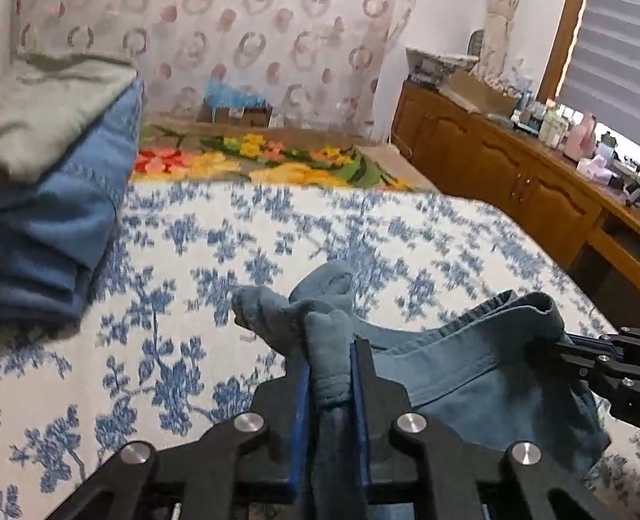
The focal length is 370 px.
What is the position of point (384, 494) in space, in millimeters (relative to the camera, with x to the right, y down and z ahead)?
(13, 47, 63)

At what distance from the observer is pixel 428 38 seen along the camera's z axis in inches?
77.56

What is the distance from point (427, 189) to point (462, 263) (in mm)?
974

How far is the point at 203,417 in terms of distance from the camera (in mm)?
187

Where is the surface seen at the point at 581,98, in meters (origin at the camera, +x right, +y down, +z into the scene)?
(1.340, -0.829, 1.434)

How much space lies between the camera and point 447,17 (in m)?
1.897

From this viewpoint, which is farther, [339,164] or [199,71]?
[199,71]

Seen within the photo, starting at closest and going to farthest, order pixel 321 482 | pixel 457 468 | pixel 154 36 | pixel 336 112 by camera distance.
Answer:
pixel 457 468 → pixel 321 482 → pixel 154 36 → pixel 336 112

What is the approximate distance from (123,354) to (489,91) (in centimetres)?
188.0

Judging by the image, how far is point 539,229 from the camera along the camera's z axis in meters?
1.306

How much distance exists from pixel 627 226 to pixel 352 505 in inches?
56.71

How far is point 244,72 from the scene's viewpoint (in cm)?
182.1

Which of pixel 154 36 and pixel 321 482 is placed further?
pixel 154 36

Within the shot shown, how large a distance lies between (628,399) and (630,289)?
1.436m

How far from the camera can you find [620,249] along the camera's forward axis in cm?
96.6

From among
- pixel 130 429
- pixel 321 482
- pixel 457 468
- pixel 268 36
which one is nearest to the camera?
pixel 457 468

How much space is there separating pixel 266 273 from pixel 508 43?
2.233 metres

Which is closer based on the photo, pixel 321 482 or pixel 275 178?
pixel 321 482

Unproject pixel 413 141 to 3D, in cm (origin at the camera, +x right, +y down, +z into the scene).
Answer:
(55.4, -70.6, 210.0)

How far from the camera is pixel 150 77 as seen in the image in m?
1.657

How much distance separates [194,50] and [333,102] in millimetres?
860

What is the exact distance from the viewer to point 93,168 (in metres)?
0.218

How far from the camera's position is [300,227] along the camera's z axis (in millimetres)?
364
